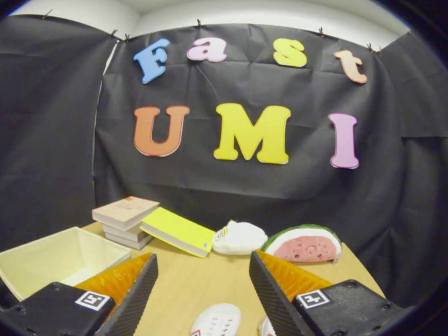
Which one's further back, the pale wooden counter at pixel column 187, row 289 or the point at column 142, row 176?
the point at column 142, row 176
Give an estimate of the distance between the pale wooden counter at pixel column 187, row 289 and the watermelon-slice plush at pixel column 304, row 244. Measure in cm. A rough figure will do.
41 cm
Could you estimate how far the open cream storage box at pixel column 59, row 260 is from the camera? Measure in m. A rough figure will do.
0.26 m
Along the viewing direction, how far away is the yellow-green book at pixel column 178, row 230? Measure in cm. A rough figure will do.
61 cm
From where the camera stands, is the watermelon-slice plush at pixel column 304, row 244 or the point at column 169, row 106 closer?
the watermelon-slice plush at pixel column 304, row 244
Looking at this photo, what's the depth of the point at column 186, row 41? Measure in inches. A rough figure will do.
36 in
